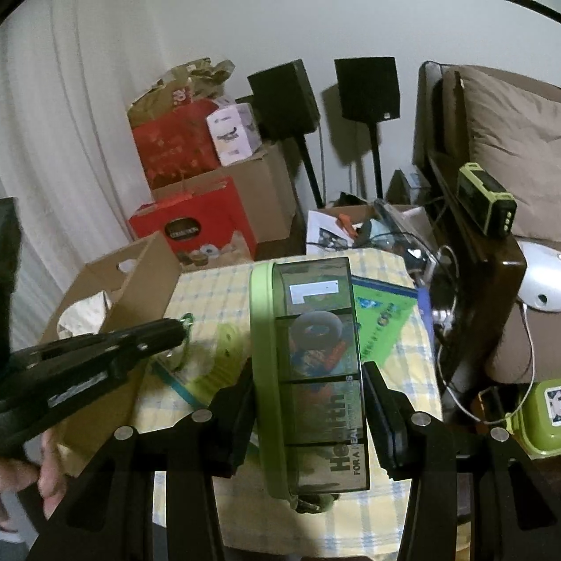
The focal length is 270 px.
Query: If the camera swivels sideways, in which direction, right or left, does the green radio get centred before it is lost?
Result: right
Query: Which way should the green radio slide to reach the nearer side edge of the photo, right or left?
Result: right
